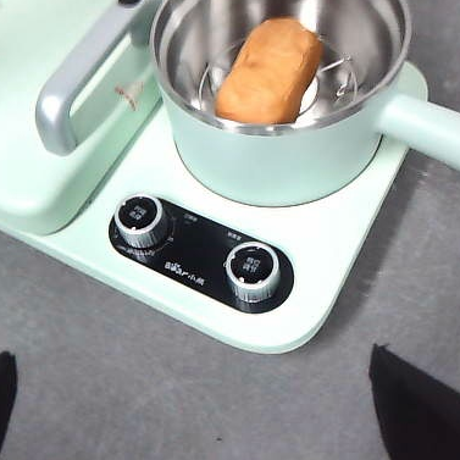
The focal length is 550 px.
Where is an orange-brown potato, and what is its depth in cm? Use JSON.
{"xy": [269, 68], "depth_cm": 32.7}
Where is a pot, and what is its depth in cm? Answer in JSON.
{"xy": [282, 164], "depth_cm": 33.6}
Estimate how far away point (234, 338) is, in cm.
34.2
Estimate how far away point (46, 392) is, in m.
0.39
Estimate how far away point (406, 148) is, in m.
0.39
